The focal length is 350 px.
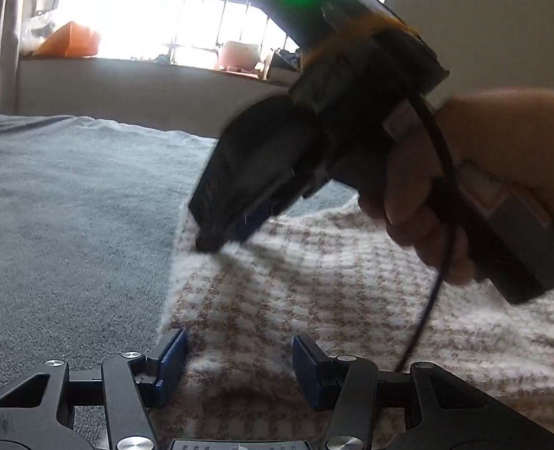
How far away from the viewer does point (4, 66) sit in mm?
994

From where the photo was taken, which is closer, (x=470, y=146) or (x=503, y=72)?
(x=470, y=146)

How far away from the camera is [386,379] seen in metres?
0.094

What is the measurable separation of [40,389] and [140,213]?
0.801 ft

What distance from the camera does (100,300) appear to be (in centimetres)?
18.5

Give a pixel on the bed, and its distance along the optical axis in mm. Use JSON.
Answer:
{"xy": [49, 213], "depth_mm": 263}

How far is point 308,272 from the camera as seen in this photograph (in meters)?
0.204

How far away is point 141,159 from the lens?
0.457m

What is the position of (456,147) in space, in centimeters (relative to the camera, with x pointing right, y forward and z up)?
(6.2, 11.0, 2.8)

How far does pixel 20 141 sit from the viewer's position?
0.446m

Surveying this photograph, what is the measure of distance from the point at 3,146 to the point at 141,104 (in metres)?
0.927

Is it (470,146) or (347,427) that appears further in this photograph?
(470,146)

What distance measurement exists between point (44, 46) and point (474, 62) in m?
1.910

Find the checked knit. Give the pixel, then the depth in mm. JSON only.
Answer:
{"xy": [263, 290], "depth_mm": 178}

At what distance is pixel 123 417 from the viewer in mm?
67

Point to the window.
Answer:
[191,5]

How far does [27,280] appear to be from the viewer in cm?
17.9

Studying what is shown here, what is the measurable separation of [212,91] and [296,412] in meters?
1.326

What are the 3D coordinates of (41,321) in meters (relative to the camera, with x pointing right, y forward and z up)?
(-0.125, 0.155, -0.049)

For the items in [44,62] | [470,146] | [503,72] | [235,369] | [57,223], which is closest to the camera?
[470,146]
